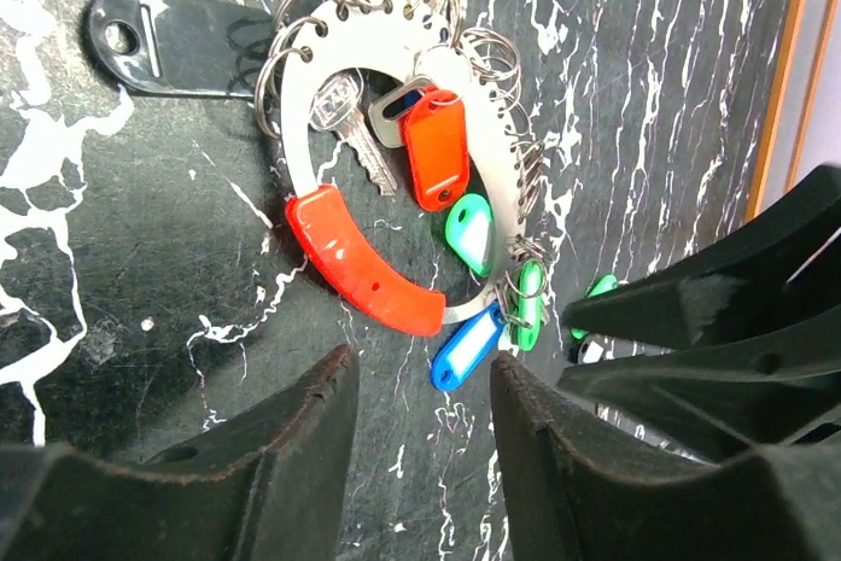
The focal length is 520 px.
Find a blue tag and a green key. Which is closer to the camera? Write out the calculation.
Blue tag: pixel (469, 345), depth: about 22.9 cm
Green key: pixel (469, 221), depth: about 20.0 cm
Depths: 20.0 < 22.9
Answer: green key
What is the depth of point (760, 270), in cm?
20.6
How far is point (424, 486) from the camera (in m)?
0.24
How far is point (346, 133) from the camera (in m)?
0.16
